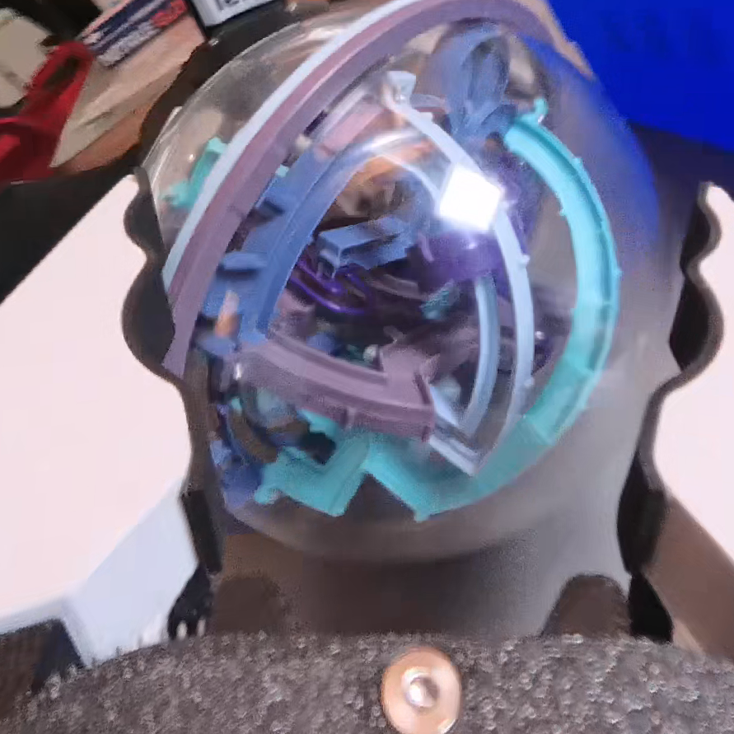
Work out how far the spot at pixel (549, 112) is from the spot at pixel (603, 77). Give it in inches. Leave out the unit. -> 7.0
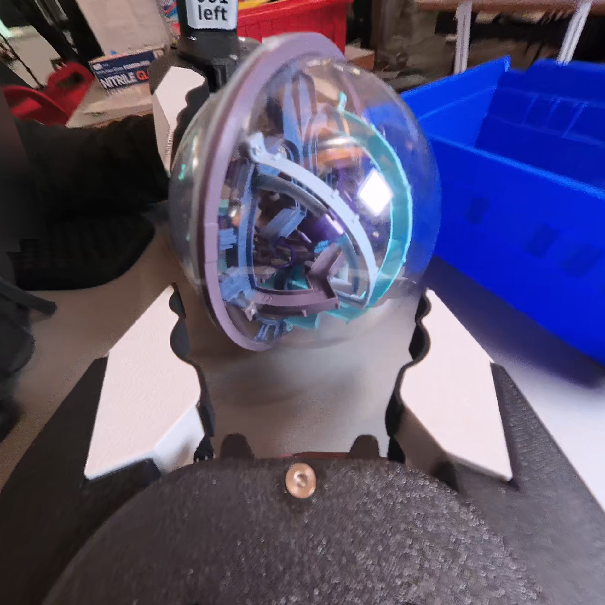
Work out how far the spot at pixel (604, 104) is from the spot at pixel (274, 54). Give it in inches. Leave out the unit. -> 13.7
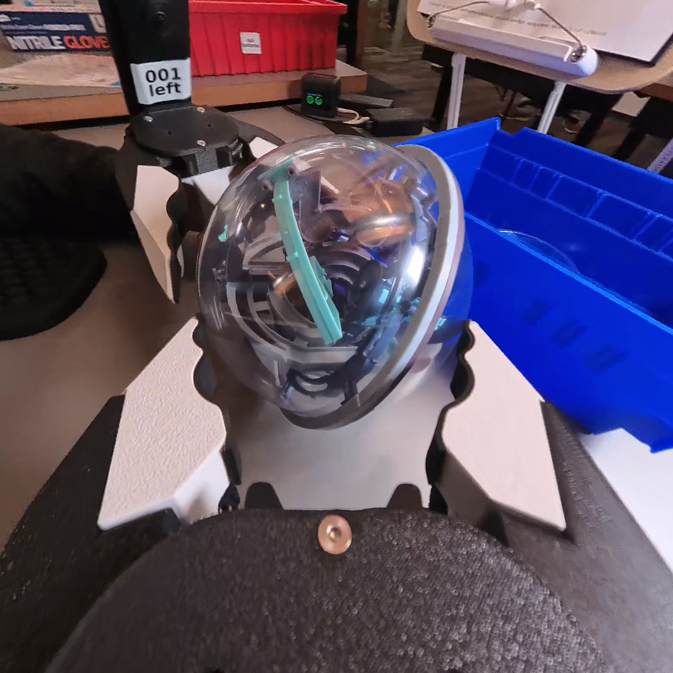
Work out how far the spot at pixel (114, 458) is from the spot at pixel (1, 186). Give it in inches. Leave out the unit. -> 14.4
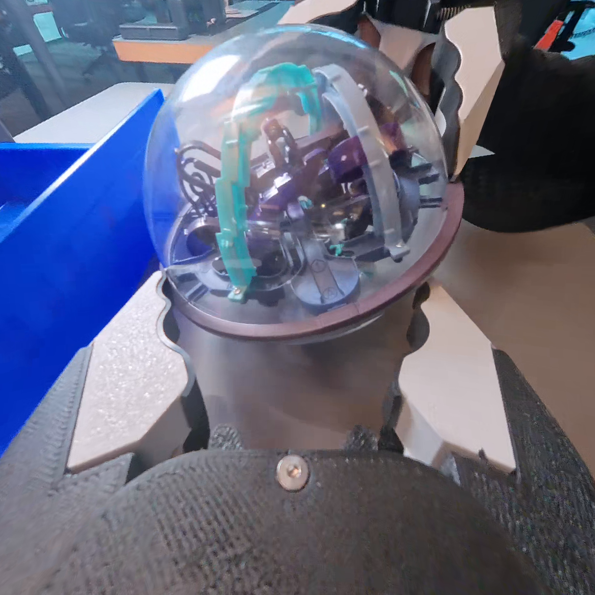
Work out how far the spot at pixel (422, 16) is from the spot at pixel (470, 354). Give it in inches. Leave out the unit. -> 8.0
